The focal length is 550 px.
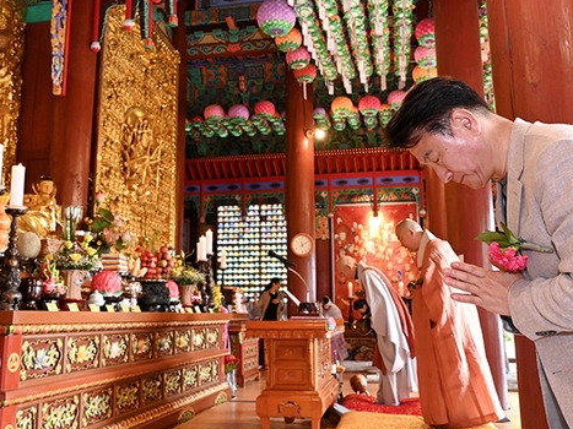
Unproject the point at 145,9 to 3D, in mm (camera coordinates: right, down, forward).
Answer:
(-1528, -2225, 5916)

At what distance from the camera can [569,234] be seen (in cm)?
88

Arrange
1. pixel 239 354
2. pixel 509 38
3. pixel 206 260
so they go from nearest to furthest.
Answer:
pixel 509 38, pixel 206 260, pixel 239 354

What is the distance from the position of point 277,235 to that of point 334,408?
30.2 ft

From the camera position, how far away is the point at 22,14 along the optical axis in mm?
6286

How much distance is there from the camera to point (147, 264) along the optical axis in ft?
15.9

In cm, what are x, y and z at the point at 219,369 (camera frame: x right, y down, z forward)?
(-61, 141, 507)

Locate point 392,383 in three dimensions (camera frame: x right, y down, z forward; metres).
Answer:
(0.85, 1.37, 4.55)

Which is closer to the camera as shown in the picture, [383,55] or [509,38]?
[509,38]

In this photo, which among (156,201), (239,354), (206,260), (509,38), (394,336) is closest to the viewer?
(509,38)

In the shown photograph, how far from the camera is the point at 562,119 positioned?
179cm

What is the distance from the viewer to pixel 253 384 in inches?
254

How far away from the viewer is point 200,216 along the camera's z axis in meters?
13.4

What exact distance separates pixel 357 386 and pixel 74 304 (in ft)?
8.99

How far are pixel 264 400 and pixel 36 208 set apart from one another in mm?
2792

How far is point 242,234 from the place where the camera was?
1320cm

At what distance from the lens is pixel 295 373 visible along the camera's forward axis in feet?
11.1

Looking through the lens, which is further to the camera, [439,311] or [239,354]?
[239,354]

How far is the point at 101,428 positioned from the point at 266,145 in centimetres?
1055

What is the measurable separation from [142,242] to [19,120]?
6.96 ft

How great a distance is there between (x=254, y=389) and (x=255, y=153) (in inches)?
304

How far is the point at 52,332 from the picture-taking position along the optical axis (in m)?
2.58

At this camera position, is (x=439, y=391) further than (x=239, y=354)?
No
